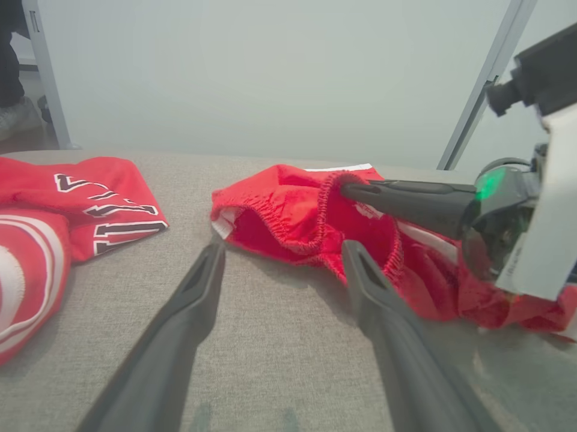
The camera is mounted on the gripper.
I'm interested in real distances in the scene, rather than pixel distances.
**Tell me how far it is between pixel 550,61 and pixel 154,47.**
I get 62.5 cm.

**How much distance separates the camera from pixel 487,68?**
The camera is 67.6 cm from pixel 487,68.

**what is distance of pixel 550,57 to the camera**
I'd say 12.3 cm.

